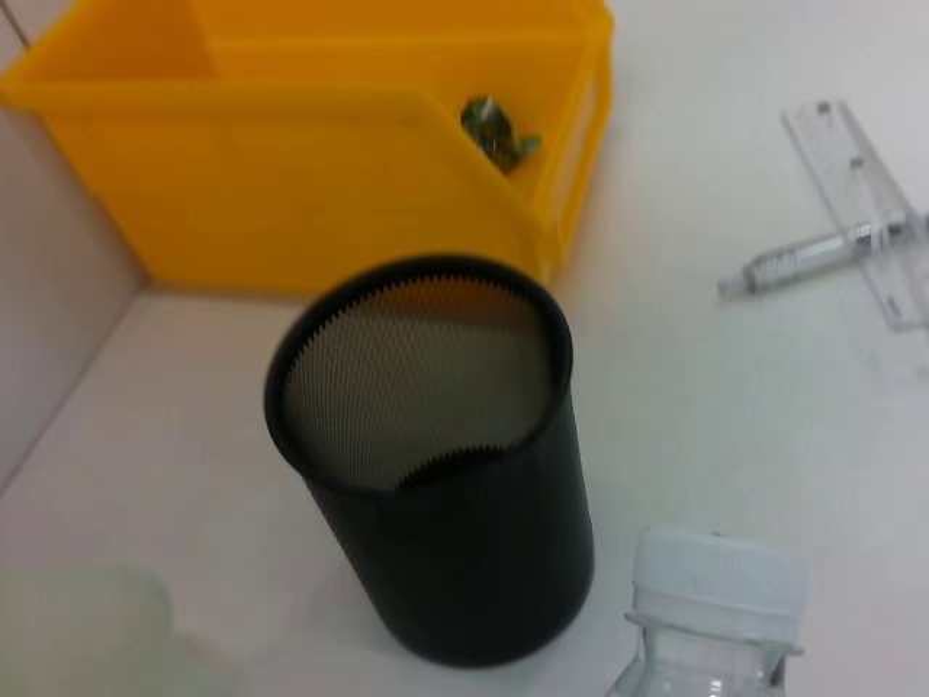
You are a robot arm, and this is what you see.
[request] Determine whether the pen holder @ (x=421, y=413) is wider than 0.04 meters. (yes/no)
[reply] yes
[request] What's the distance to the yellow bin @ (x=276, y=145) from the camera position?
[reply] roughly 0.329 meters
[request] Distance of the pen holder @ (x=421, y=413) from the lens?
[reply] roughly 0.295 meters
